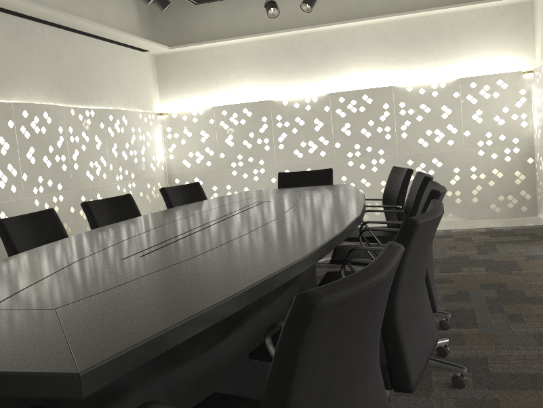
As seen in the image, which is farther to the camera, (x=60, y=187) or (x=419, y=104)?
(x=419, y=104)

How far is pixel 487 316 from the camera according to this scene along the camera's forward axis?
308 centimetres

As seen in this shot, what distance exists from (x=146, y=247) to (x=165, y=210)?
131 cm

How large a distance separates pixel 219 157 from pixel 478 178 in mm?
2520

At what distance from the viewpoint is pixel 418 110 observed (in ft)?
18.6

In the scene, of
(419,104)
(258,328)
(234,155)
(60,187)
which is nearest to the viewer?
(258,328)

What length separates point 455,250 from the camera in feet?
15.9

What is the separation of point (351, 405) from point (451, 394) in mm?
1353

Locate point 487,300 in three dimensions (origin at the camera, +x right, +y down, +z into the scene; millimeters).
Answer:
(1198, 534, 3373)

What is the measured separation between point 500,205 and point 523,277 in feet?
6.23

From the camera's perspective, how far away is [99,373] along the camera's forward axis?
3.00 ft

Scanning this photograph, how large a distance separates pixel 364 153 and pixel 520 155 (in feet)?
4.58

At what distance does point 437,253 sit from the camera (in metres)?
4.77

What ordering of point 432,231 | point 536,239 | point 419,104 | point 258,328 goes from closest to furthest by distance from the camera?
1. point 432,231
2. point 258,328
3. point 536,239
4. point 419,104

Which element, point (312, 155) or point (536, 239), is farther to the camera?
point (312, 155)

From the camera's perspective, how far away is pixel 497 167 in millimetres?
5554

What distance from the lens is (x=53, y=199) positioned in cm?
447

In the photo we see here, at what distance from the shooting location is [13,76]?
411 cm

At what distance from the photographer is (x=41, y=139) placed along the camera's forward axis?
426cm

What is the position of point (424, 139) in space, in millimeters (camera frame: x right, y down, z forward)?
(1421, -601, 5660)

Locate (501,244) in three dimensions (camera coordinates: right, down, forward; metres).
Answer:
(1.85, 0.33, 4.90)

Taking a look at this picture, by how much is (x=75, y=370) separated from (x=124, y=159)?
15.6ft

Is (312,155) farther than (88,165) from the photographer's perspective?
Yes
